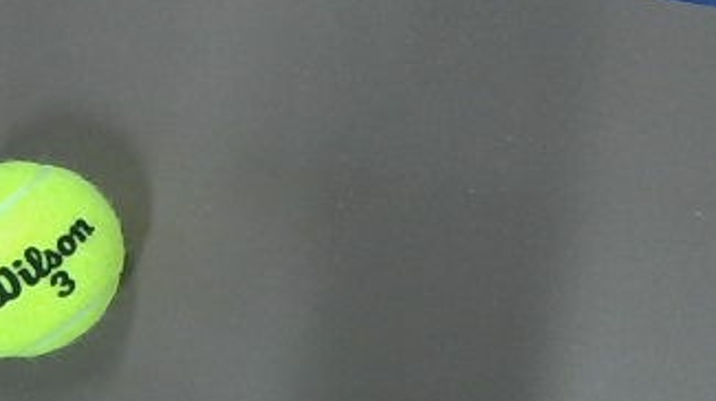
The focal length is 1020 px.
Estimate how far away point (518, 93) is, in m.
0.384
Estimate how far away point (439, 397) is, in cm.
38.0
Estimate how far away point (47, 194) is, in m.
0.348
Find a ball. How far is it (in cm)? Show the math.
Location: (16, 252)
Opposite edges: (17, 161), (17, 355)
Span in pixels = 355 - 161 = 194 px
Real span ≈ 6.6 cm
Depth = focal length * real span / span in pixels = 1020 * 6.6 / 194 = 34.7 cm
